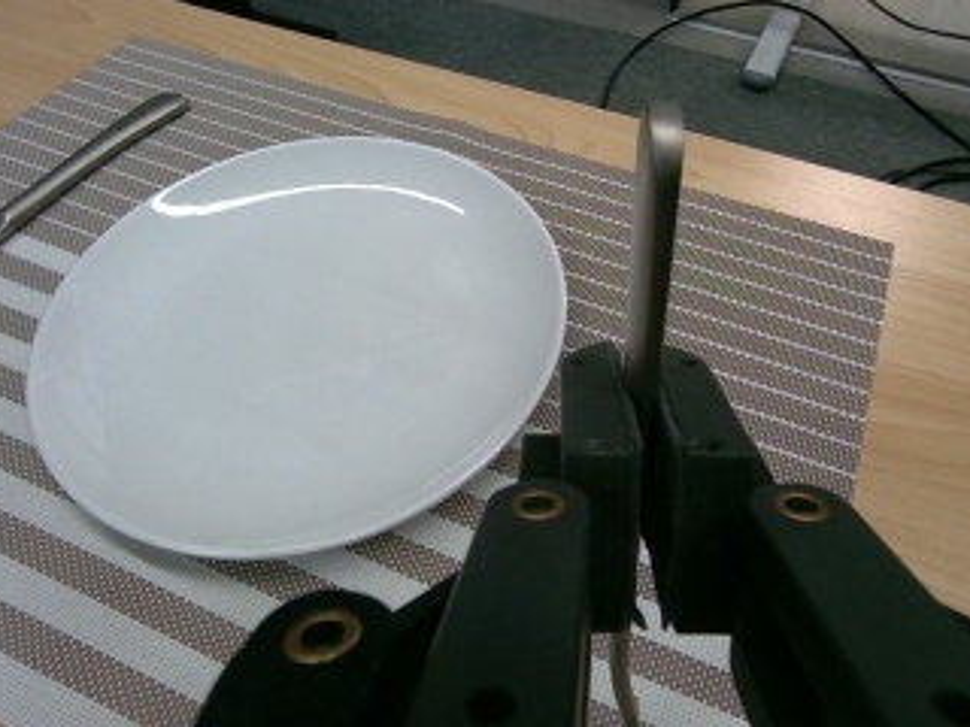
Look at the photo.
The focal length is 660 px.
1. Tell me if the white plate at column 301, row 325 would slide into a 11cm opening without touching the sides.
No
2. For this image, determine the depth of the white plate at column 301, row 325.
27.0cm
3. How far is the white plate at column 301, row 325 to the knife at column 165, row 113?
17.6cm
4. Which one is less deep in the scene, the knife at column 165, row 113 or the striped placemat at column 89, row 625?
The striped placemat
